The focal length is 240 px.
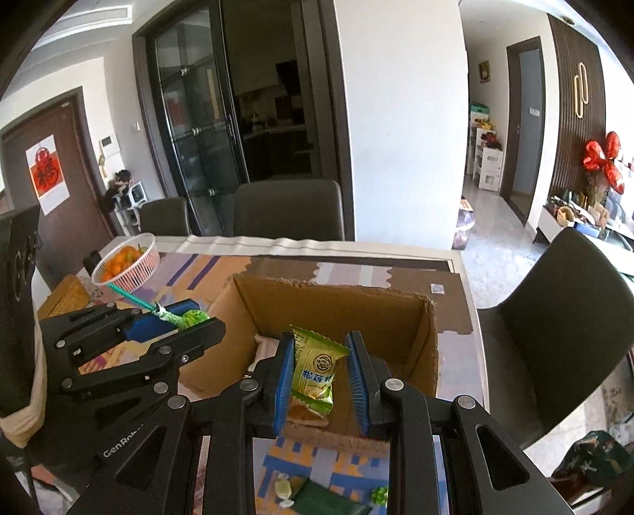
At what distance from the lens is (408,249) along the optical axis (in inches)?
21.95

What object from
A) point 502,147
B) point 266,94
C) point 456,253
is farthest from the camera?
point 266,94

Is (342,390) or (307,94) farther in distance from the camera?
(307,94)

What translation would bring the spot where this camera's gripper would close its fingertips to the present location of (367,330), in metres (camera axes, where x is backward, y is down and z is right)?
(-0.156, 0.034, 0.055)

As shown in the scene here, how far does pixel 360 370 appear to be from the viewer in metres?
0.09

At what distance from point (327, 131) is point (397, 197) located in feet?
1.84

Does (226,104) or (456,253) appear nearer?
(456,253)

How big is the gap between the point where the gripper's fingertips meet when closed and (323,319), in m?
0.17

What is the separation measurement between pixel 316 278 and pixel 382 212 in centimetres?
94.8

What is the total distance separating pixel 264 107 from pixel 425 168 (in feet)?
10.38

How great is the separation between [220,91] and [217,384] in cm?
164.3

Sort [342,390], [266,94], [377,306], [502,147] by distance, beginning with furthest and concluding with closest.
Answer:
[266,94] → [502,147] → [342,390] → [377,306]

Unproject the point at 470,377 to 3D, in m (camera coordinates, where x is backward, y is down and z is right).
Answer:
(-0.292, 0.156, 0.223)

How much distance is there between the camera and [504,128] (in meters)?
2.07

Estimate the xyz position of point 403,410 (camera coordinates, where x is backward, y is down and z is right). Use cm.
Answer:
(-6.2, 4.1, 2.5)

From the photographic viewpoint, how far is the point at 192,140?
1452mm

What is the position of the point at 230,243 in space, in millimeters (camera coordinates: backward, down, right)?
(-667, -84, -261)

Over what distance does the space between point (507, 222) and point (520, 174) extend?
38.64 inches

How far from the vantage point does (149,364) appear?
0.298ft

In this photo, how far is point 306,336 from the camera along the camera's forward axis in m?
0.12

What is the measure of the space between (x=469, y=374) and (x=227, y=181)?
1819 millimetres

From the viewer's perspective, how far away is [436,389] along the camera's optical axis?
0.514 ft

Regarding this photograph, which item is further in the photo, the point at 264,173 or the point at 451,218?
the point at 264,173

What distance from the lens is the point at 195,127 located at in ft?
4.50

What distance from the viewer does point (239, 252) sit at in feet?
2.05

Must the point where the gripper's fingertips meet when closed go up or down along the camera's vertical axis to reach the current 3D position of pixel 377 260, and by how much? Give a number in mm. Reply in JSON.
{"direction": "up", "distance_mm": 64}

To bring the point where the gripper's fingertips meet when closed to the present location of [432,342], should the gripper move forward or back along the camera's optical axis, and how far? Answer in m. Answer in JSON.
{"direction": "forward", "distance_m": 0.068}
